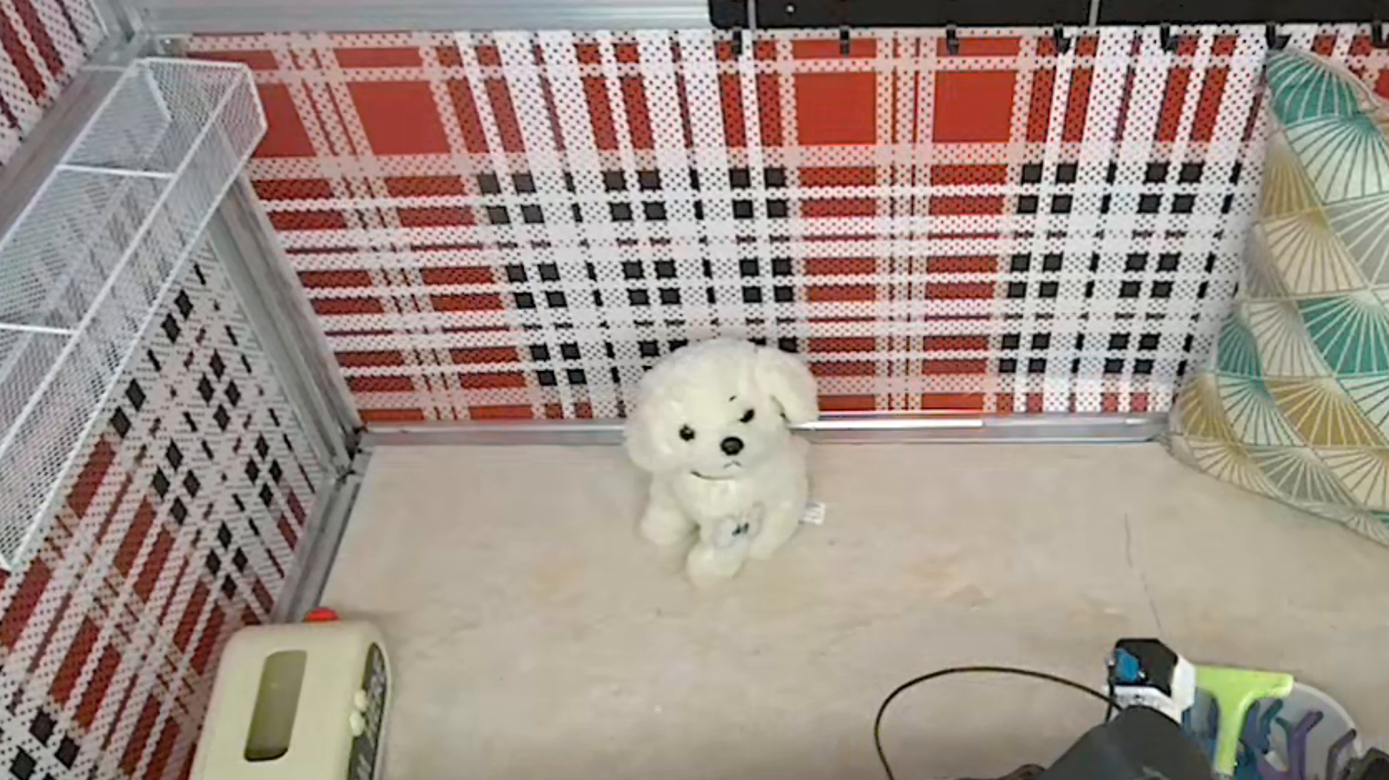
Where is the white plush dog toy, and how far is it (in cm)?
(716, 434), 99.5 cm
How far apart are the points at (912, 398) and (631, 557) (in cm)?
34.6
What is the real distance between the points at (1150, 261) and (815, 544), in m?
0.41
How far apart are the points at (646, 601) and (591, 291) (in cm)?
30.8
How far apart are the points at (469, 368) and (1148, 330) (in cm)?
69.0
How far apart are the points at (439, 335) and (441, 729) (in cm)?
41.4
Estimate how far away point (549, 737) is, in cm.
102.3
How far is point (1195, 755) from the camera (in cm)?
60.9
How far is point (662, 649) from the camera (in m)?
1.07
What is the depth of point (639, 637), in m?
1.09
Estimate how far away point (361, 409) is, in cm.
126.9
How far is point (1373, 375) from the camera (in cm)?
97.9
